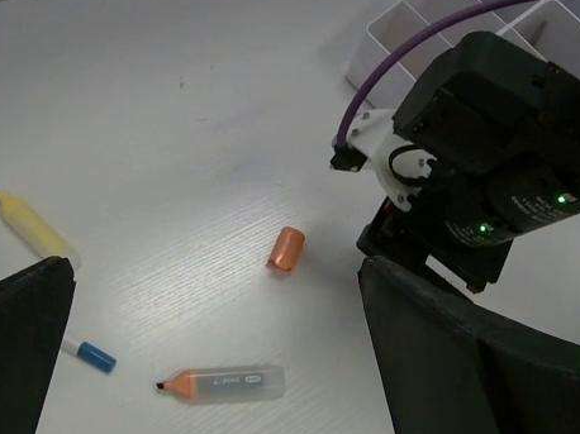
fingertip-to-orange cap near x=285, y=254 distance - 12.0 inches
